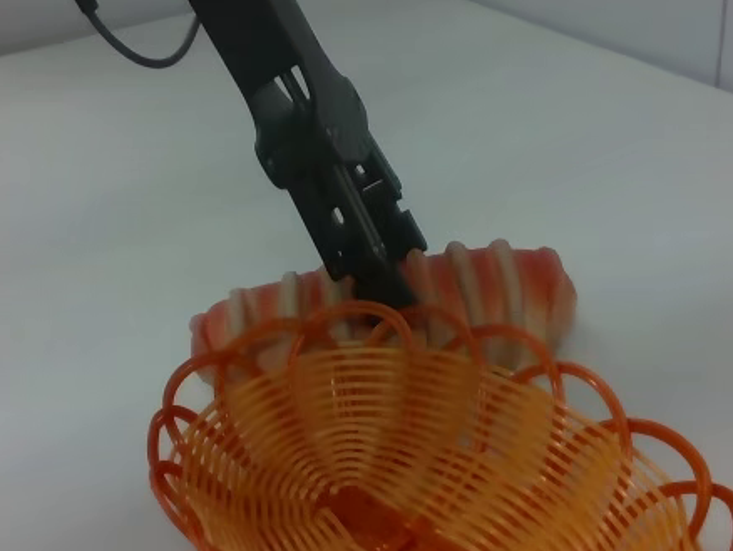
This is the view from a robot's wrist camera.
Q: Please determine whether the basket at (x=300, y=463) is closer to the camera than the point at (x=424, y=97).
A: Yes
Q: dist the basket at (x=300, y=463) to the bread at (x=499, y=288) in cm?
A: 9.9 cm
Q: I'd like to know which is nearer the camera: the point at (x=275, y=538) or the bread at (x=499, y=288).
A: The point at (x=275, y=538)
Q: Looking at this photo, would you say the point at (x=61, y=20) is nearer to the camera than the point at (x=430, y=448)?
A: No
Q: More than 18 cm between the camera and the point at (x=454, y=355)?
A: Yes
